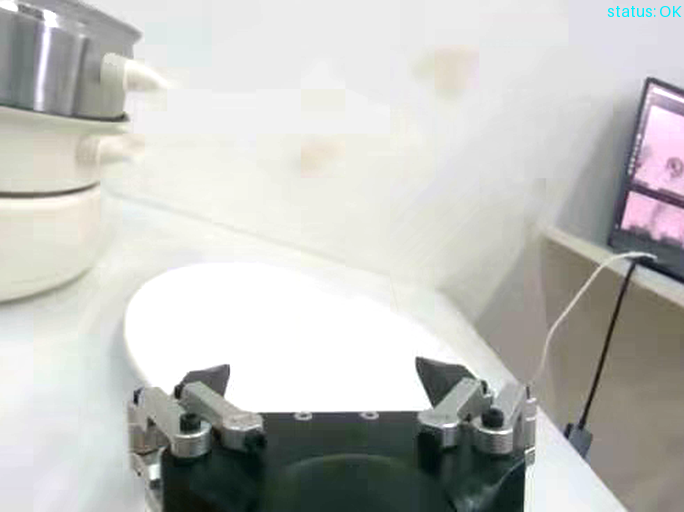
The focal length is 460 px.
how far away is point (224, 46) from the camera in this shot The depth is 65 centimetres.
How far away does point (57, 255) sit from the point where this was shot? That's 35 centimetres.
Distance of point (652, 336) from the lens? About 84 centimetres from the camera.
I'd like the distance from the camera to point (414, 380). Somewhere near 43 centimetres.
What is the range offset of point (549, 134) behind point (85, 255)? It's 35 centimetres deeper.
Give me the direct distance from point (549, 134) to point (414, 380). It comes to 51 centimetres.
